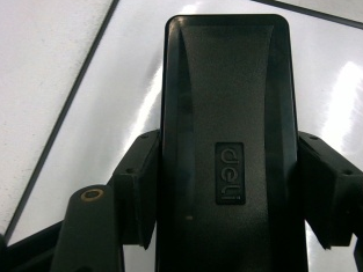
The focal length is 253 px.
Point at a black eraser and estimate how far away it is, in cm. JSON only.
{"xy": [227, 139], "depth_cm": 8.1}
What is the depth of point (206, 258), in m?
0.073
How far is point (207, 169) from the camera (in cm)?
7.9
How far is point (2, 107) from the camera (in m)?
0.132
